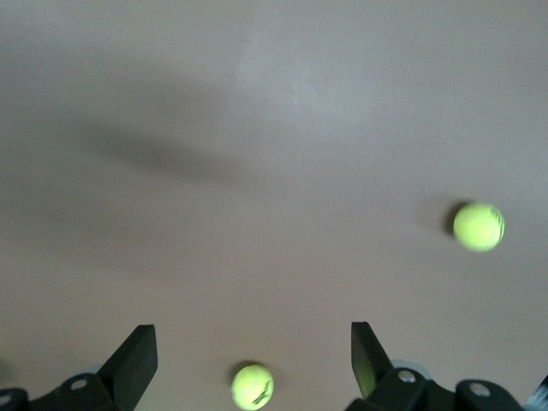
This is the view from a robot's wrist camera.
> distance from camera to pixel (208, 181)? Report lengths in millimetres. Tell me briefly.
Relative to the camera, pixel (208, 181) sits at a depth of 473 mm.
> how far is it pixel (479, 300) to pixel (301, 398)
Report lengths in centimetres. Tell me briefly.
As the crow flies, pixel (479, 300) to pixel (301, 398) is 37.8 cm.
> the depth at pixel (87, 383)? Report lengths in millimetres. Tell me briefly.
Along the camera's viewing axis, pixel (87, 383) is 103 mm out.
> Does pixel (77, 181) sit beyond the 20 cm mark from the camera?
Yes
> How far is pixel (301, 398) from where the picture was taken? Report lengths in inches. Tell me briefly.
Pixel (301, 398) is at a depth of 25.0 in.
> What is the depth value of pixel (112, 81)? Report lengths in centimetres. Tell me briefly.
In camera coordinates, pixel (112, 81) has a depth of 41.7 cm.
